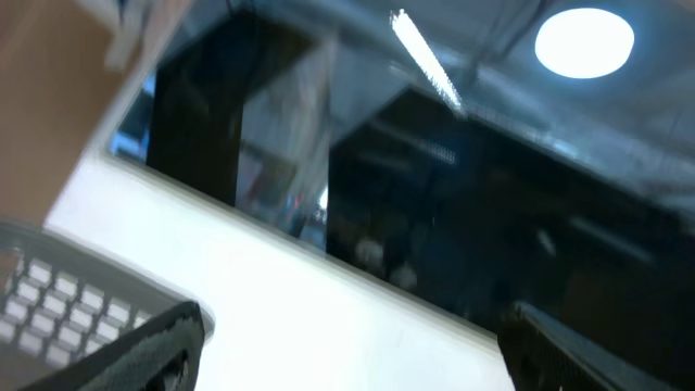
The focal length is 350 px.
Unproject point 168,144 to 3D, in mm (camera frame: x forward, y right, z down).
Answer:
(2008, -1035, -294)

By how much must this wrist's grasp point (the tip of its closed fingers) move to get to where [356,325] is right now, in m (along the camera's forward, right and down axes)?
(0.575, 0.014, 0.211)

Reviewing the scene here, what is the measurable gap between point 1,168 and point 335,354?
0.615 m

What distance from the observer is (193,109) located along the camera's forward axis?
206.5cm

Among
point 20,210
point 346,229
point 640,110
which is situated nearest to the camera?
point 20,210

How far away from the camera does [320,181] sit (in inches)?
79.97

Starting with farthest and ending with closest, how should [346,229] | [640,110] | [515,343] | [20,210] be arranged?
[640,110] → [346,229] → [20,210] → [515,343]

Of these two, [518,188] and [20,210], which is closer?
[20,210]

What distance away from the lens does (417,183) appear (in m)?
2.059

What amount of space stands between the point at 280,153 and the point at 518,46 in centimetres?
161.6

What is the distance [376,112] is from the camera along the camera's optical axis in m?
2.143

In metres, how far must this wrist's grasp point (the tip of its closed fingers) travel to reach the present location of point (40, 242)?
0.482

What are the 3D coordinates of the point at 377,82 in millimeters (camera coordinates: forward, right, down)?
(2185, 172, -709)

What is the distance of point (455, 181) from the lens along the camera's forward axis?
6.811 feet

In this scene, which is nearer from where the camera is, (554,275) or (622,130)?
(554,275)

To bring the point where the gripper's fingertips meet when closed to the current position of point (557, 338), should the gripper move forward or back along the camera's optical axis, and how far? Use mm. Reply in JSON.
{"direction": "back", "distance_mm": 23}

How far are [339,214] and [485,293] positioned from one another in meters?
0.924

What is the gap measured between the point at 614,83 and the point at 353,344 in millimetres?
2479

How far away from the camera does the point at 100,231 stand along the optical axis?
0.656m

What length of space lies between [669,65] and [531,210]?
3.568ft

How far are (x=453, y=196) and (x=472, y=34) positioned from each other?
1049 millimetres

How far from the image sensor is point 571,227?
2055 millimetres

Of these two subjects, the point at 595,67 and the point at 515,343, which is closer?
the point at 515,343

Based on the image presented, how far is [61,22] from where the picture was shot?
1.756ft

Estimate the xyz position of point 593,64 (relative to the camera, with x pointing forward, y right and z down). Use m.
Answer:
(2.110, 1.475, -0.798)

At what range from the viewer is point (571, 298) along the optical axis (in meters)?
1.972

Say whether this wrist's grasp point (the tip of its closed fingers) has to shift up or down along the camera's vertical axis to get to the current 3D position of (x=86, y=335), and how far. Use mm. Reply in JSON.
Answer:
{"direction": "down", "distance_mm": 129}
